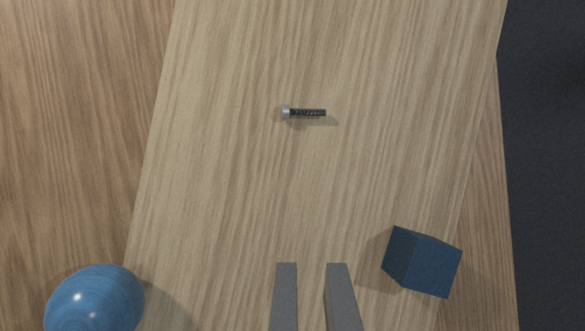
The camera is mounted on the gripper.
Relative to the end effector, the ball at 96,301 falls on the left.
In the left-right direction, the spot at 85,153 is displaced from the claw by 20.3 cm to the left.
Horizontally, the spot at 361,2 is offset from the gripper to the right.
